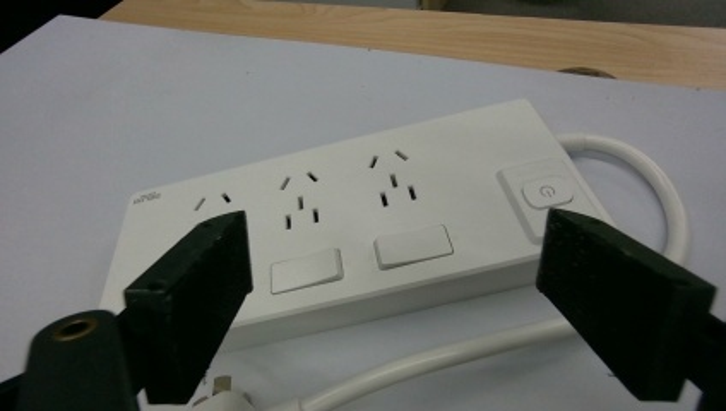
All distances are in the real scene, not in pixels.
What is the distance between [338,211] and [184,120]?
17.1 centimetres

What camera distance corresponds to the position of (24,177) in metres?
0.263

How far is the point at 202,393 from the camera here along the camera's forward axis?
151mm

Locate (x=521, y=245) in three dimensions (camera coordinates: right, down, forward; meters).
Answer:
(0.060, 0.015, 0.141)

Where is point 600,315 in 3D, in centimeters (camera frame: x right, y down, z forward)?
(4.9, 2.3, 7.6)

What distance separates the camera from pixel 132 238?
177mm

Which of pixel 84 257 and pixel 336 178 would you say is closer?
pixel 336 178

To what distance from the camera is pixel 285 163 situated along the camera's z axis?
18.8 centimetres

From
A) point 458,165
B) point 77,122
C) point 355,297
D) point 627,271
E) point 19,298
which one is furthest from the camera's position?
point 77,122

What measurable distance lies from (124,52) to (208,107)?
15.6cm

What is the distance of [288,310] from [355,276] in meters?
0.028

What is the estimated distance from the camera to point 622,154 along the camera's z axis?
180 millimetres

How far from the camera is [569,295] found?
8.5 cm

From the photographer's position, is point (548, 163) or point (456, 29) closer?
point (548, 163)

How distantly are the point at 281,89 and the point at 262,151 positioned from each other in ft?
0.201

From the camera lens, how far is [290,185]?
179 mm

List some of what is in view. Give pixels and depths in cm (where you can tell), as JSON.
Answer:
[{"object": "strip", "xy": [368, 206], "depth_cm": 16.4}, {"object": "white cable", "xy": [648, 166]}]

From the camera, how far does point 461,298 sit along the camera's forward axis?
15.6cm
